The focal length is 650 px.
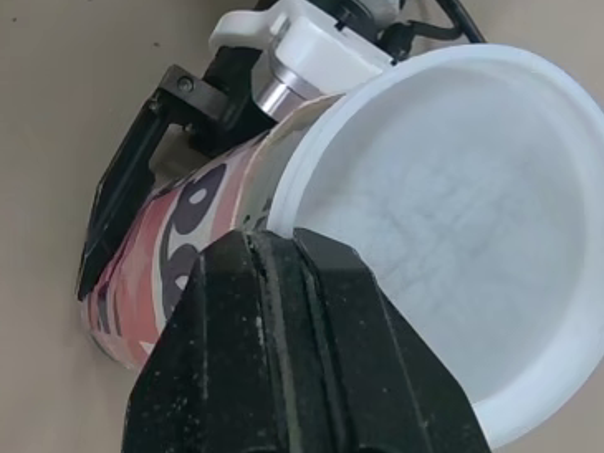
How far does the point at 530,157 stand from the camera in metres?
0.12

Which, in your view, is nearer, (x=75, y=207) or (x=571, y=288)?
(x=571, y=288)

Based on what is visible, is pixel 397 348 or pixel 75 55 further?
pixel 75 55

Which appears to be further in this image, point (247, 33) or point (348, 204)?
point (247, 33)

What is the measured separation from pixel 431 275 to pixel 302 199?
28 mm

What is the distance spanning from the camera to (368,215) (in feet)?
0.38

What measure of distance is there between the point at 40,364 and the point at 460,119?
0.558ft

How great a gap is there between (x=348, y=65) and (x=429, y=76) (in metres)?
0.10

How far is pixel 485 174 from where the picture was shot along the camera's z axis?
119mm

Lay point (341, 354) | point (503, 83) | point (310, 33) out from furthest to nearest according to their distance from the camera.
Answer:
point (310, 33)
point (503, 83)
point (341, 354)

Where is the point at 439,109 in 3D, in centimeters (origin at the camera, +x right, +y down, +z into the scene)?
(2.3, -2.0, 11.3)

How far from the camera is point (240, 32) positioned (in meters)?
0.20

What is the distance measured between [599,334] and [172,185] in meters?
0.11

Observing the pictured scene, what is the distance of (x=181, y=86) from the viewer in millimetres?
204

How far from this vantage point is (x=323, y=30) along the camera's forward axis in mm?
197

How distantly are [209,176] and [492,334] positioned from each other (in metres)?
0.07

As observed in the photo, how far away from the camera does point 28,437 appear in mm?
214

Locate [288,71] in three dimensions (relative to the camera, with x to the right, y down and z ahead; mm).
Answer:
(-4, -48, 198)

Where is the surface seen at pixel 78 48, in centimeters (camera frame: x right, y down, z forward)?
(-8.3, -6.6, 22.9)

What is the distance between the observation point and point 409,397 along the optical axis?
2.56 inches

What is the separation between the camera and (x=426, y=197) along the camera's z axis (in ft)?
0.39

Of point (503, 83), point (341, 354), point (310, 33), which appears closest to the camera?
point (341, 354)

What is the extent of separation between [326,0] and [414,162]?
119mm
